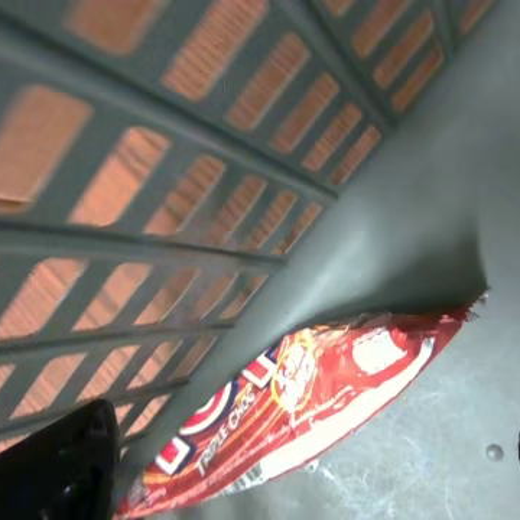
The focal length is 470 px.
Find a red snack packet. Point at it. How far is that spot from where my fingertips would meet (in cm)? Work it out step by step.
Where the fingertips would meet: pixel (313, 427), depth ≈ 9.5 cm
Red snack packet: pixel (319, 383), depth ≈ 18.7 cm
Forward = object depth - fingertip depth = 18.7 - 9.5 = 9.2 cm
Right of the fingertips ≈ 0.2 cm
Down from the fingertips ≈ 1.5 cm
Total distance = √(forward² + right² + down²) = √(9.2² + 0.2² + 1.5²) = 9.3 cm
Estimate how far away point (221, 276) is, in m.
0.166
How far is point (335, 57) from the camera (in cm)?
12.4
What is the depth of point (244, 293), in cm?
19.1
